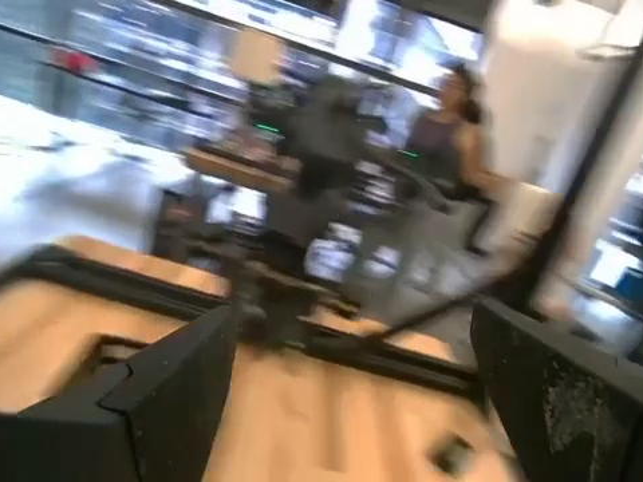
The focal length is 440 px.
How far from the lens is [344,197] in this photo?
1.302ft

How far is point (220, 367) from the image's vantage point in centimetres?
9.1

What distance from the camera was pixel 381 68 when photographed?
4.352 m

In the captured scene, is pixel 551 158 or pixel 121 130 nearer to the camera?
pixel 551 158

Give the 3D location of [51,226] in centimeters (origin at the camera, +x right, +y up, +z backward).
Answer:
(-166.4, 8.7, -265.1)

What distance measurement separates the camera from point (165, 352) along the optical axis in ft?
0.249

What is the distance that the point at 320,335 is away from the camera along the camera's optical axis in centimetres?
70.8

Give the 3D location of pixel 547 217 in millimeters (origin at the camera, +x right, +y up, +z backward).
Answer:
(326, 34, -626)

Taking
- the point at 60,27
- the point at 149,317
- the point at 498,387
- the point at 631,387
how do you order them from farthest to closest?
the point at 60,27, the point at 149,317, the point at 498,387, the point at 631,387

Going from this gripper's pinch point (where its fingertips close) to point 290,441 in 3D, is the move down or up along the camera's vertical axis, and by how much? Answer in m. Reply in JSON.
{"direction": "down", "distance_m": 0.211}

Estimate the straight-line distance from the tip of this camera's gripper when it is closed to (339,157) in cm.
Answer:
26.9

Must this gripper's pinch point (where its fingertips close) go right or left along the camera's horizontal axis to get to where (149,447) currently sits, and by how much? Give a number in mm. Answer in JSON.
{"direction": "left", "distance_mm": 35}

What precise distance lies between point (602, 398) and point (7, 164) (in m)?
4.150

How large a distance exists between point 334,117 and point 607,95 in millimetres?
433

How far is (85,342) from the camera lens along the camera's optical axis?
21.50 inches

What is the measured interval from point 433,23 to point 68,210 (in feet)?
11.903

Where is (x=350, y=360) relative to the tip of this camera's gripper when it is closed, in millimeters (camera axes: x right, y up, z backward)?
(35, -169, -574)

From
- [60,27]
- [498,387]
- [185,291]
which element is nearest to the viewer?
[498,387]

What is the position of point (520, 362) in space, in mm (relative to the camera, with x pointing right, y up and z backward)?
(39, -24, -85)

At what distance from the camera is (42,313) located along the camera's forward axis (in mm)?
571

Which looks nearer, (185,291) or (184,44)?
(185,291)

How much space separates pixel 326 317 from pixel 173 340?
0.715 m

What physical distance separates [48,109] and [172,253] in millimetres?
3028

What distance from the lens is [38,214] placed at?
2.748 meters

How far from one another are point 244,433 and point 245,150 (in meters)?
1.732

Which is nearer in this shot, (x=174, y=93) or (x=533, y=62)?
(x=533, y=62)

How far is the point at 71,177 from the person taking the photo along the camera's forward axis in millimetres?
3545
